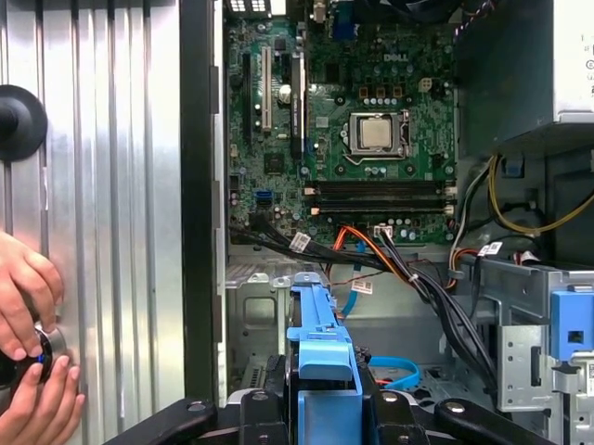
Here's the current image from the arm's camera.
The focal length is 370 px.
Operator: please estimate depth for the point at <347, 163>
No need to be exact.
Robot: About 39 cm
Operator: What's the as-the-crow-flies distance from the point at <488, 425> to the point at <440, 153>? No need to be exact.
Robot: About 34 cm
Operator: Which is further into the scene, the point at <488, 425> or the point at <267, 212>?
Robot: The point at <267, 212>
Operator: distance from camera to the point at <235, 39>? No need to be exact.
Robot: About 39 cm
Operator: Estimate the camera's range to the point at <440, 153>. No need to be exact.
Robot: About 39 cm
